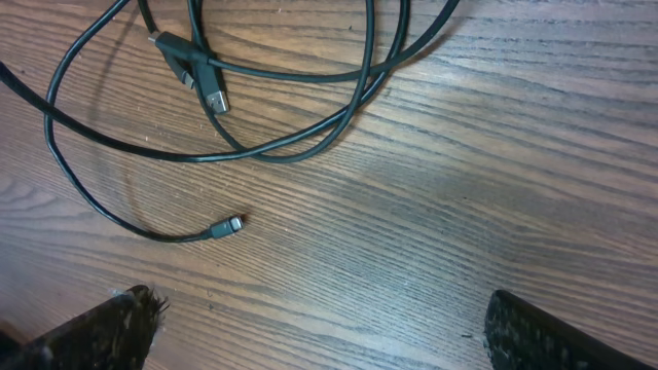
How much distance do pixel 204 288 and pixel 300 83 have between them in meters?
0.172

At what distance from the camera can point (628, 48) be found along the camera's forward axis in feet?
0.449

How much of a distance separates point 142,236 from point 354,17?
0.748 ft

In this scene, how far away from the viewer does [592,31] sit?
5.52 inches

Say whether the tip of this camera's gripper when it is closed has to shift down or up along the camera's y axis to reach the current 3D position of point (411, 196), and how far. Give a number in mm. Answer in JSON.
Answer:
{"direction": "up", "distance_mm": 28}

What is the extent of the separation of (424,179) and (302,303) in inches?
4.59

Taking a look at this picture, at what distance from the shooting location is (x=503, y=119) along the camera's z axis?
0.159m

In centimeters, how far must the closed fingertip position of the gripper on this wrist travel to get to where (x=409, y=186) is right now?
10.4

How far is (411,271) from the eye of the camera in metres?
0.191

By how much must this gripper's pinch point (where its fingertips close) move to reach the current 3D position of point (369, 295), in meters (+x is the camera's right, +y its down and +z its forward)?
(0.027, 0.034, 0.109)

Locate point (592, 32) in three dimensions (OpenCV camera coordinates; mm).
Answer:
(113, -64, 140)

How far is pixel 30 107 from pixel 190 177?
187 mm

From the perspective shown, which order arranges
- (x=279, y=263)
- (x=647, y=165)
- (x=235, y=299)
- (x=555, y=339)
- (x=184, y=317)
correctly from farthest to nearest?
(x=184, y=317), (x=235, y=299), (x=279, y=263), (x=647, y=165), (x=555, y=339)

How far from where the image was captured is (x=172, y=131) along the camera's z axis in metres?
0.237

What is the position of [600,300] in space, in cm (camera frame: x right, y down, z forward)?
(13.2, 5.6, 15.8)

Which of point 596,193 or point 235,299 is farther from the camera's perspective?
point 235,299

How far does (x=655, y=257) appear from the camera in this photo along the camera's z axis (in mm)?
147

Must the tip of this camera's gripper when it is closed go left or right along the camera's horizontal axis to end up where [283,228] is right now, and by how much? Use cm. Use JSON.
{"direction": "left", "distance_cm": 2.8}

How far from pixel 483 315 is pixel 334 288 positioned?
87 millimetres

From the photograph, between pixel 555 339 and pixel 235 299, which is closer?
pixel 555 339

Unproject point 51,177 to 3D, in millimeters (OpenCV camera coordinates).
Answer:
(-251, -6, 303)

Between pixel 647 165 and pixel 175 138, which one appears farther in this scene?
pixel 175 138

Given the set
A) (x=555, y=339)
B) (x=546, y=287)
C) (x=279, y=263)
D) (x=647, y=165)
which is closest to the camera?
(x=555, y=339)

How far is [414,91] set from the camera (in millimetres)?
172

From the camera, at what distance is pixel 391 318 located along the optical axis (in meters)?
0.202

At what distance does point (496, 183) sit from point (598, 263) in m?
0.059

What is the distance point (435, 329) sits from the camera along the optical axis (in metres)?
0.192
